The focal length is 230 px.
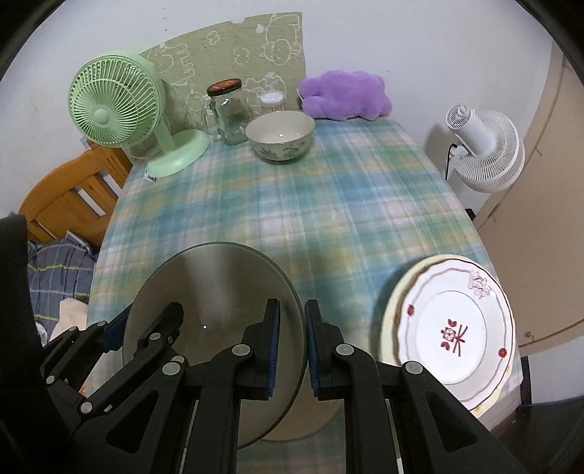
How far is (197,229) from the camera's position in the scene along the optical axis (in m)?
0.339

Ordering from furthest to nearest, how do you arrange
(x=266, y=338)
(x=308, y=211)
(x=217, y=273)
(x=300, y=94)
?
(x=300, y=94), (x=308, y=211), (x=217, y=273), (x=266, y=338)

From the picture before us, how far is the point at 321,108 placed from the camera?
17.28 inches

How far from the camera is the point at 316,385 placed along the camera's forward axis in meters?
0.067

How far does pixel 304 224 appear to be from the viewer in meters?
0.323

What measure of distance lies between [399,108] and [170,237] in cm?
69.2

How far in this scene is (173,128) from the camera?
489mm

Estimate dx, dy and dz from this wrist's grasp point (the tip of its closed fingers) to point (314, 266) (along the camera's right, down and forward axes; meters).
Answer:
(0.030, -0.014, 0.160)

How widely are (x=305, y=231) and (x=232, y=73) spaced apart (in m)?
0.433

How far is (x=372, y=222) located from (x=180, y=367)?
0.306 meters

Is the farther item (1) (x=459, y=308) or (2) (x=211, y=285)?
(1) (x=459, y=308)

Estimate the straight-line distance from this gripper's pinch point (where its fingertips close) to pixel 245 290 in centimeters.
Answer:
3.6

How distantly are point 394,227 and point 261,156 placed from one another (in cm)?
28.0

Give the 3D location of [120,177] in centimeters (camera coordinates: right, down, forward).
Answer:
(-52.8, -22.5, 52.8)

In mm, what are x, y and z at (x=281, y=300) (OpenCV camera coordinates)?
(-5, 28, 122)

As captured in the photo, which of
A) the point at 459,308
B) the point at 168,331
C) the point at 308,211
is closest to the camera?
the point at 168,331

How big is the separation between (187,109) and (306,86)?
0.306 metres

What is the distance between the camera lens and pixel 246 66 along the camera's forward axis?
15.41 inches

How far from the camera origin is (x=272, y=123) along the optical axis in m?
0.382

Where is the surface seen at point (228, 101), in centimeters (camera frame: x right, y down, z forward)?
(-12.1, -28.8, 35.7)

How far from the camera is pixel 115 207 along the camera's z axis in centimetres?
40.1

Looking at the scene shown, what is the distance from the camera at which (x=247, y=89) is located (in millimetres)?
448

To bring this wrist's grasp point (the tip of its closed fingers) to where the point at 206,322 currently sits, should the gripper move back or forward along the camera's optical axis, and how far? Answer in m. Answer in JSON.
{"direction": "forward", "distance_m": 0.027}

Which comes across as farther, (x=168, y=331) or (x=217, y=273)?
(x=217, y=273)

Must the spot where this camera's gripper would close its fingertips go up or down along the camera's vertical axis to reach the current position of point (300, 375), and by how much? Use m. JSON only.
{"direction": "down", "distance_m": 0.025}

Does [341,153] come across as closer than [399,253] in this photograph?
No

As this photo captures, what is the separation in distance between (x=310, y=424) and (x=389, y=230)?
27.2 centimetres
